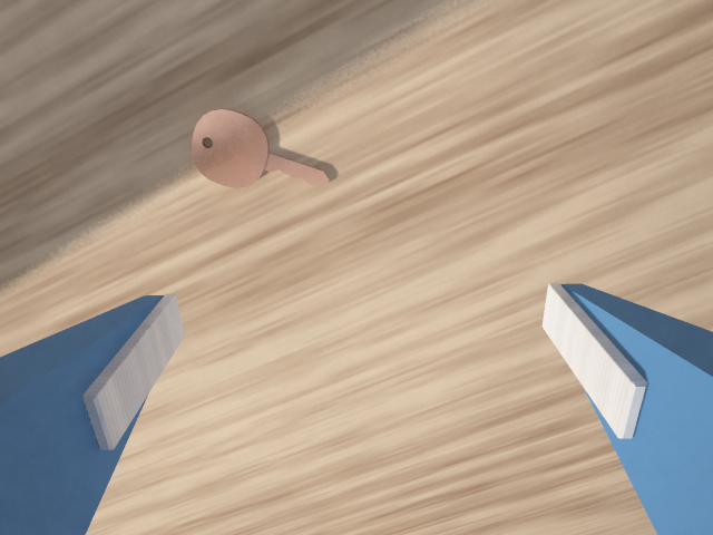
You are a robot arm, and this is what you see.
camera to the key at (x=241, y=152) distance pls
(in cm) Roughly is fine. The camera is 17 cm from the key at (x=241, y=152).
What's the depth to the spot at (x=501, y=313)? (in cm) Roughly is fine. It's about 20 cm away.
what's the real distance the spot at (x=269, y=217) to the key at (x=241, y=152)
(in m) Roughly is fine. Close to 0.03 m.
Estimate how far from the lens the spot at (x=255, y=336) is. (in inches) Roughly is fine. Close to 8 in.
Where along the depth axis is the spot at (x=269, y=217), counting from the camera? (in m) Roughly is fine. I'd estimate 0.19 m.
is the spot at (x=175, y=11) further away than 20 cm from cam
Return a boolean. false
